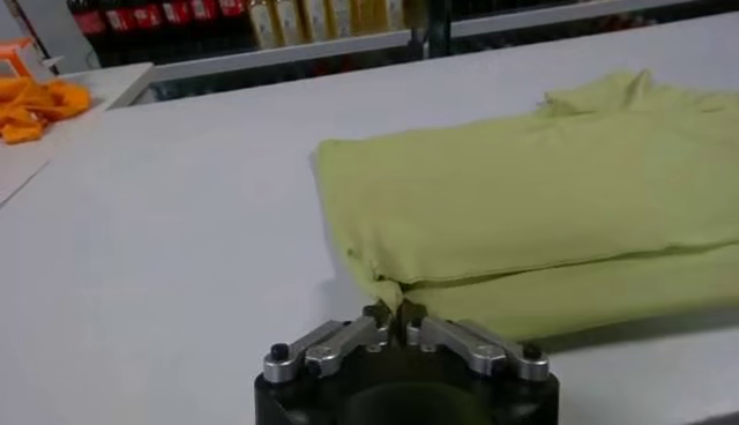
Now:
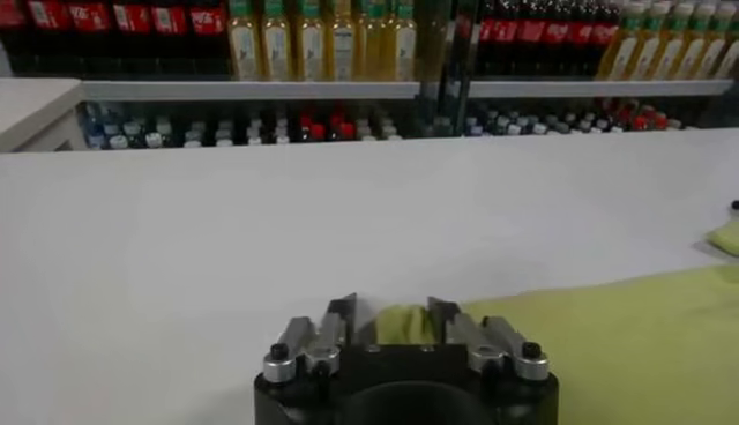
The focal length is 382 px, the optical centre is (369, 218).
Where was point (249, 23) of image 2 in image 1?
[264, 1]
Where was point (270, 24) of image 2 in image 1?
[280, 0]
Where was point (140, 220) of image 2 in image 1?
[205, 127]
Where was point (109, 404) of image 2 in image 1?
[203, 188]
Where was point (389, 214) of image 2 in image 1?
[348, 110]
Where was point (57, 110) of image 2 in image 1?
[141, 84]
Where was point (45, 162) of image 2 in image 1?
[147, 108]
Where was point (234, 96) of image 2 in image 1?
[260, 63]
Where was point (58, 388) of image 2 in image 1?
[182, 185]
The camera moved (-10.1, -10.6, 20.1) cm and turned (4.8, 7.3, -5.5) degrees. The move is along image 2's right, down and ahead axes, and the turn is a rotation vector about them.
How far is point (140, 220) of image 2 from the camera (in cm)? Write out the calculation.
In image 1: (205, 127)
Lens distortion: small
Corrected for the turn = (205, 127) rotated by (-4.8, -7.3, 5.5) degrees = (156, 137)
Disparity in y = 137 − 220 = -83 px
Pixels from centre = 137 − 218 = -81 px
Depth = (focal length × move down − pixels from centre × move ahead) ÷ disparity = (382 × (-10.6) − (-81) × 20.1) ÷ (-83) = (-4049.2 − (-1628.1)) ÷ (-83) = -2421.1 ÷ (-83) = 29.2 cm
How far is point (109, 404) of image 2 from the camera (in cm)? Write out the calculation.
In image 1: (203, 188)
Lens distortion: small
Corrected for the turn = (203, 188) rotated by (-4.8, -7.3, 5.5) degrees = (145, 200)
Disparity in y = 200 − 404 = -204 px
Pixels from centre = 200 − 218 = -18 px
Depth = (focal length × move down − pixels from centre × move ahead) ÷ disparity = (382 × (-10.6) − (-18) × 20.1) ÷ (-204) = (-4049.2 − (-361.8)) ÷ (-204) = -3687.4 ÷ (-204) = 18.1 cm
